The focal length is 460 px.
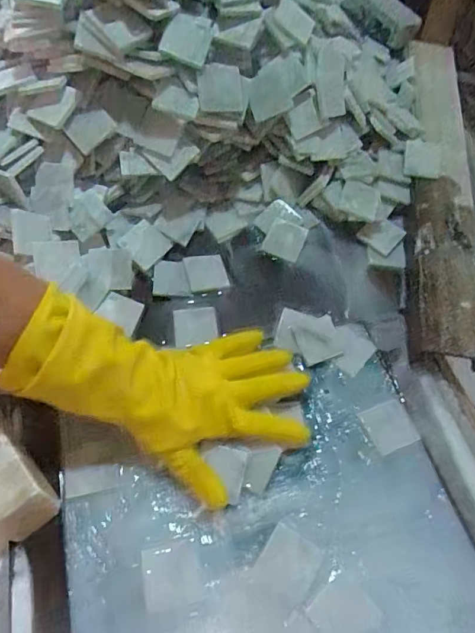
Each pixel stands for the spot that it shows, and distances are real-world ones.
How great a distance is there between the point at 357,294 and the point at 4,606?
0.49m

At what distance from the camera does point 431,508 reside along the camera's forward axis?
44.7 cm

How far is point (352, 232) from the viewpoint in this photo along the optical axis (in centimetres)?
59.2

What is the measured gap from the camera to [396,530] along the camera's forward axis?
439mm

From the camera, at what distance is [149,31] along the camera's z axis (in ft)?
1.53

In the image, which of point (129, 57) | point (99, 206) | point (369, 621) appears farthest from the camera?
point (99, 206)

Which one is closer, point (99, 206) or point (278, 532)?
point (278, 532)

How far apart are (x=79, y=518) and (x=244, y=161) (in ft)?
1.53

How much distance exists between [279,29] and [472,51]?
0.97m

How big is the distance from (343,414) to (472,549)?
16.6 cm

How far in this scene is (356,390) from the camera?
0.51m

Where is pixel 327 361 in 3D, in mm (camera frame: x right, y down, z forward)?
(105, 52, 533)

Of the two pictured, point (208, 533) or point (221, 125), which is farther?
point (221, 125)

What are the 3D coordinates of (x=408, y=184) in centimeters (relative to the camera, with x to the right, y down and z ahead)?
(22.7, -17.5, 59.9)

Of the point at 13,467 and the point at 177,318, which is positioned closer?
the point at 13,467

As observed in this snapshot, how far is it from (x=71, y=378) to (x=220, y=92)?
349mm

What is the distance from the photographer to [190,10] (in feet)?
1.54

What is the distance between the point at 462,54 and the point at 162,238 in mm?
1093

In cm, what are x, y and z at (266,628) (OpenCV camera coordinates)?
(2.5, 26.4, 39.3)

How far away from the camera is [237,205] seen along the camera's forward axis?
62.3 cm

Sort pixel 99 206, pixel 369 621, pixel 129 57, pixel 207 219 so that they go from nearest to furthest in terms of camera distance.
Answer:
pixel 369 621
pixel 129 57
pixel 99 206
pixel 207 219

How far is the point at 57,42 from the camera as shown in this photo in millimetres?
471

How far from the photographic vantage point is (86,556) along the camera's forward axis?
1.386 feet
